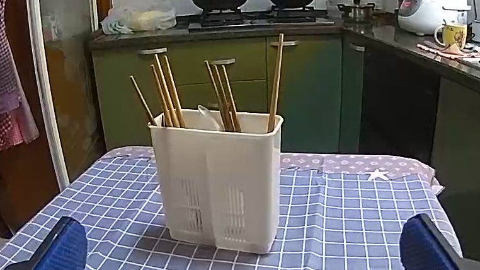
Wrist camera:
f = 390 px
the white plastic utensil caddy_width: 13.9 centimeters
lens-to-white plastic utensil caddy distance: 41.9 centimeters
